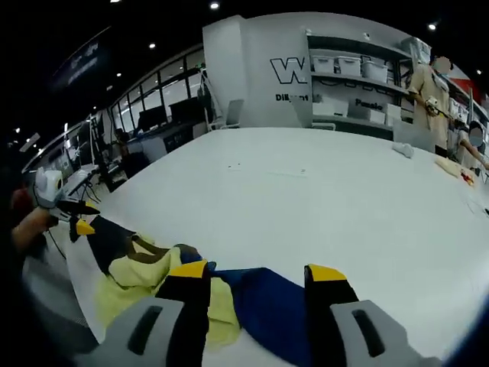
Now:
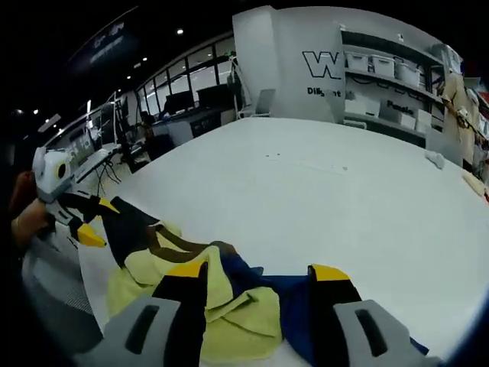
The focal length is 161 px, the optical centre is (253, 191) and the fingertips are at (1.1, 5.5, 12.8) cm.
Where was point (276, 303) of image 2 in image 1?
[229, 293]
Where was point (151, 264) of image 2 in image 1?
[130, 268]
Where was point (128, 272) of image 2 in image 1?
[112, 277]
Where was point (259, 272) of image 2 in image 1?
[212, 266]
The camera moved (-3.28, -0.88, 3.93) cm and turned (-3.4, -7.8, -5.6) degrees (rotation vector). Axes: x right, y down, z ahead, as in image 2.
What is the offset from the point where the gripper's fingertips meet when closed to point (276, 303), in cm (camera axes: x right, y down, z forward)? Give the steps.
Match in image 1: (229, 293)
Lens distortion: too large to triangulate
Estimated depth ≈ 14.5 cm
Right of the camera ≈ 2.5 cm
Down from the camera ≈ 12.4 cm
Offset = (right, down, depth) − fingertips = (2.5, 12.4, 14.5) − (1.1, 5.5, 12.8) = (1.4, 6.9, 1.7) cm
If I closed now, would that point be between the fingertips? no
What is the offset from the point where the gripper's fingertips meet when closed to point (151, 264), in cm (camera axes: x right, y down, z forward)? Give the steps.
Match in image 1: (130, 268)
Lens distortion: too large to triangulate
Estimated depth ≈ 17.4 cm
Right of the camera ≈ -14.2 cm
Down from the camera ≈ 10.3 cm
Offset = (right, down, depth) − fingertips = (-14.2, 10.3, 17.4) − (1.1, 5.5, 12.8) = (-15.3, 4.8, 4.6) cm
If I closed now, would that point be between the fingertips? no
